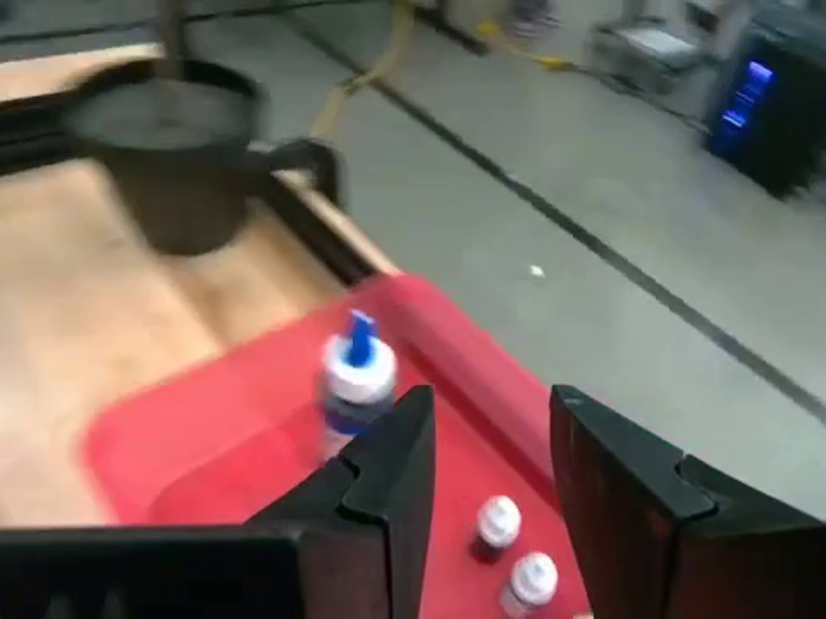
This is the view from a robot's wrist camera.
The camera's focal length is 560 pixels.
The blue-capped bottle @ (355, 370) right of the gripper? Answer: Nope.
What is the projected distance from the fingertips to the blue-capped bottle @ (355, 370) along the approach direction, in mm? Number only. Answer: 115
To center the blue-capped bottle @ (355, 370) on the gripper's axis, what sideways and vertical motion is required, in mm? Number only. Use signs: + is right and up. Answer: (-48, -50)
